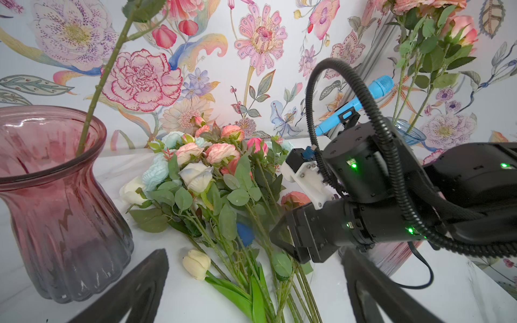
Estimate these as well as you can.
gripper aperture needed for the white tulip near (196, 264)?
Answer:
About 4.3 cm
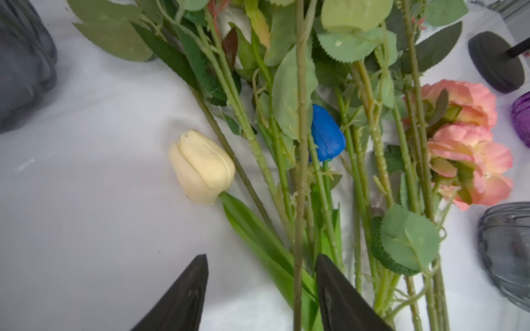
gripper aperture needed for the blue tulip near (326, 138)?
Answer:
About 2.0 cm
